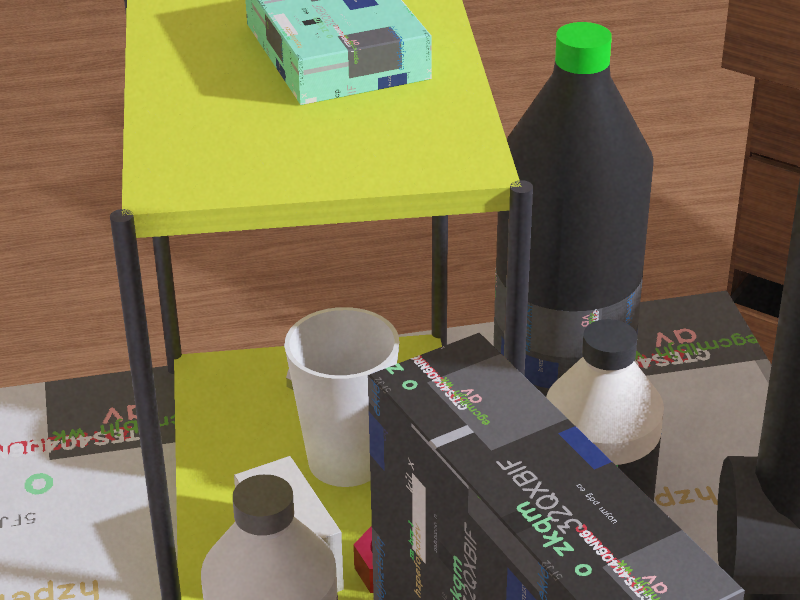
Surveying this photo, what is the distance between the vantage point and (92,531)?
3.479 ft

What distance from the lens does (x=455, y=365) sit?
731 millimetres

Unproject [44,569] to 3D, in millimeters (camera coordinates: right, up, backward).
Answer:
(-217, -165, -1035)

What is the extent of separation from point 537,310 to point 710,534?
0.191m

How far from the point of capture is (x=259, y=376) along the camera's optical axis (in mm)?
1160

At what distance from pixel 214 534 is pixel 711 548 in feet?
1.003

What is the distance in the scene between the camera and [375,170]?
2.650 ft

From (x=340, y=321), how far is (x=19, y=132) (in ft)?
6.802

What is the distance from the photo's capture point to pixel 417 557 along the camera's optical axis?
744mm

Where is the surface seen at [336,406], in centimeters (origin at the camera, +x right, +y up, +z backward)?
(-3.8, -6.4, -102.1)

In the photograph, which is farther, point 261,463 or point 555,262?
point 261,463

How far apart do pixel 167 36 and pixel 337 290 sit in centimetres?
171.4

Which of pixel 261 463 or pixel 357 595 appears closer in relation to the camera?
pixel 357 595

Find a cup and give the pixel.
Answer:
[338, 397]

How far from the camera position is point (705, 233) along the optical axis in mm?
2740

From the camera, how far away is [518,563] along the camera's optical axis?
2.145 feet

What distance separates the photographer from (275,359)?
1.174 m
